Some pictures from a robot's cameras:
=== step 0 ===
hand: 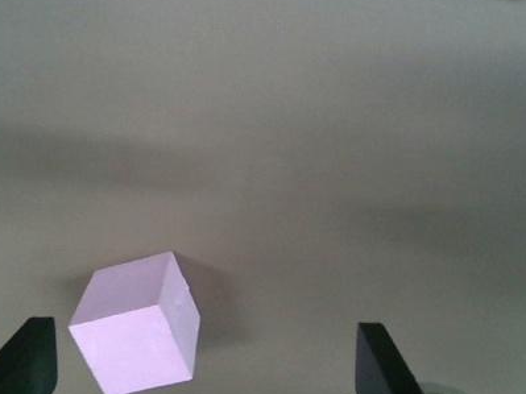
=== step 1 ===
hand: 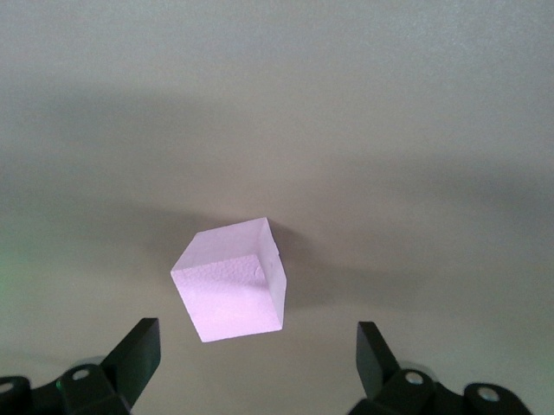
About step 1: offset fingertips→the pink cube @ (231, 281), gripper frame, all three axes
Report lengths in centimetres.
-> Left by 2.0 cm, up by 1.4 cm, forward by 4.7 cm.
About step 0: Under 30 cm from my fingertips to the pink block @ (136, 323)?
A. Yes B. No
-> A.
